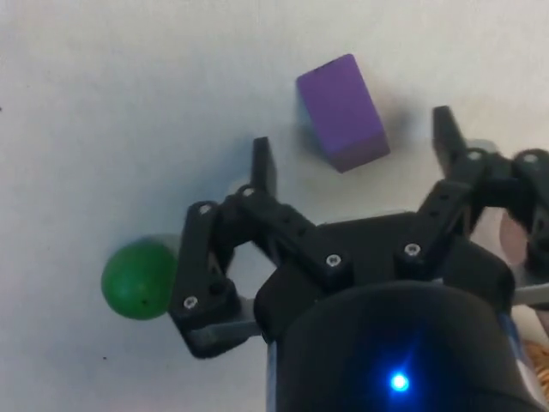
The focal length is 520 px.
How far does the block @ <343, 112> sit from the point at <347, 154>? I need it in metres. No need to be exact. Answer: 0.02 metres.
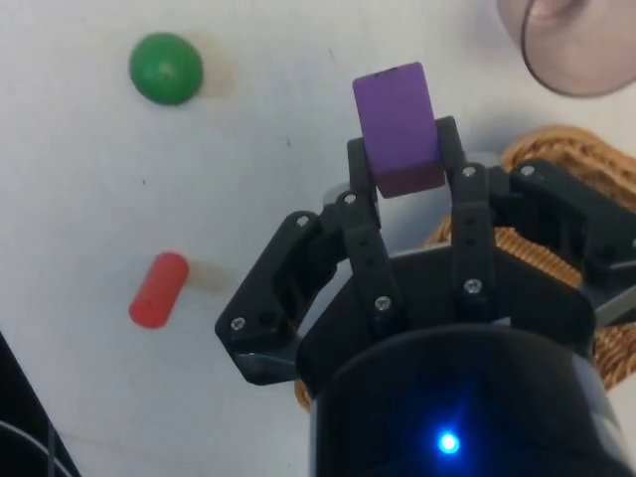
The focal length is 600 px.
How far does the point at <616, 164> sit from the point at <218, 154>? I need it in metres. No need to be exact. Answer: 0.26 metres.
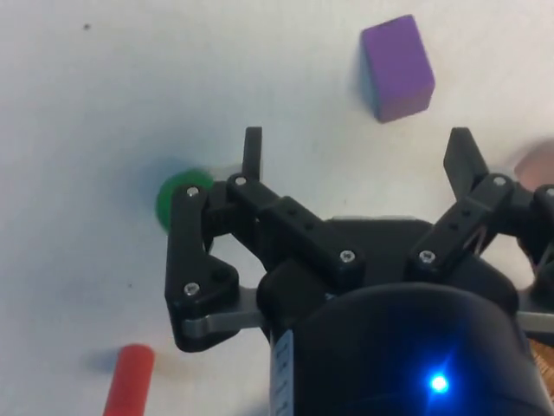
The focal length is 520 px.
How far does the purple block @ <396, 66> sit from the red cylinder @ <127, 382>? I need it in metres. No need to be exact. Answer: 0.29 metres.
